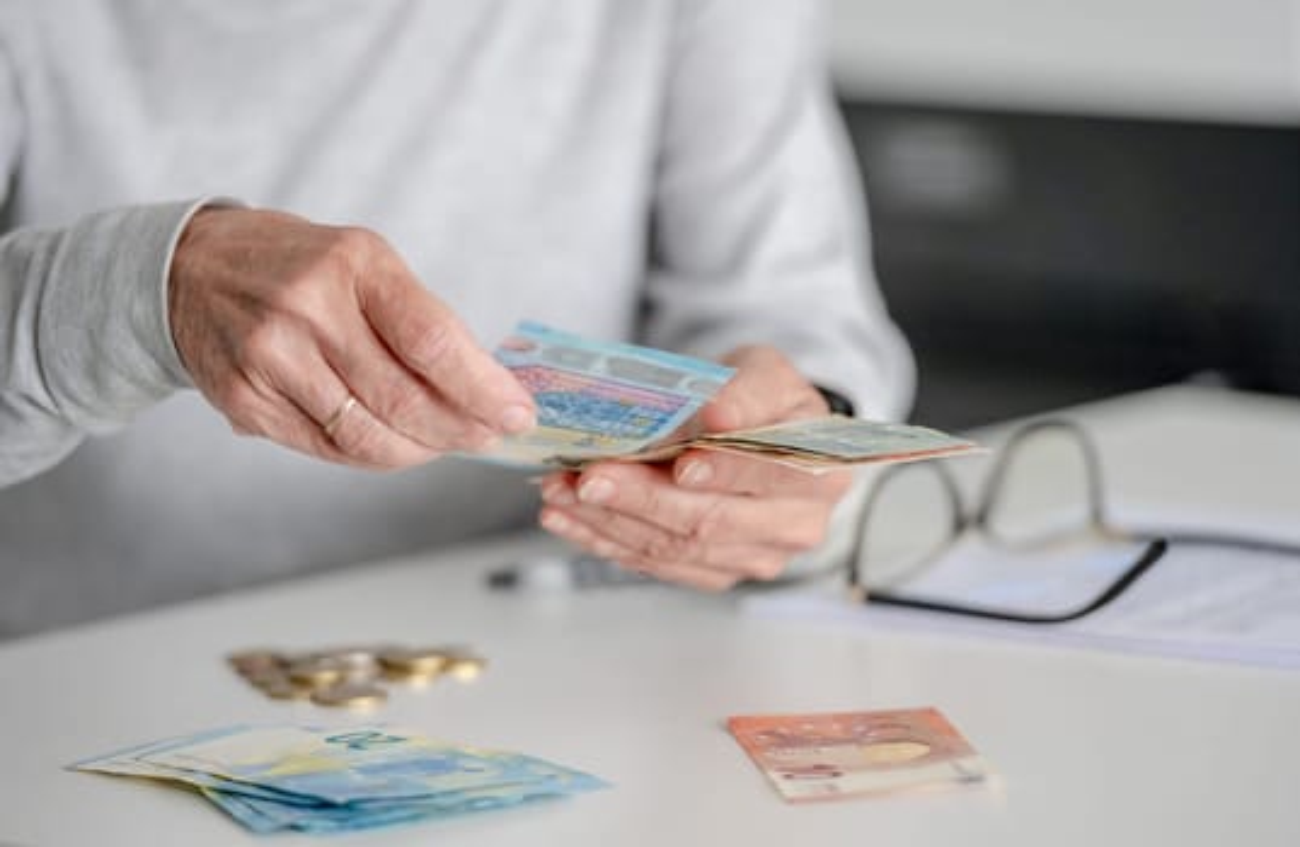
Question: Could you figure out which of the pile of coin seen at <352, 671> and the eyeglasses seen at <1008, 536> is farther away? Reply in plain English.
Answer: Between the eyeglasses seen at <1008, 536> and the pile of coin seen at <352, 671>, the one that lies farther from the camera is the eyeglasses.

Question: Distance from the eyeglasses seen at <1008, 536> to the eyeglass frame seen at <986, 526>, in cm? Roughly is fine. Reply in plain English.
Answer: Taking depth into account, the eyeglass frame seen at <986, 526> and the eyeglasses seen at <1008, 536> are 2 cm apart.

Question: Longest side of the pile of coin seen at <352, 671> — how long, in cm? Roughly is fine. Reply in plain English.
Answer: The estimate for the length of the pile of coin seen at <352, 671> is 8 cm.

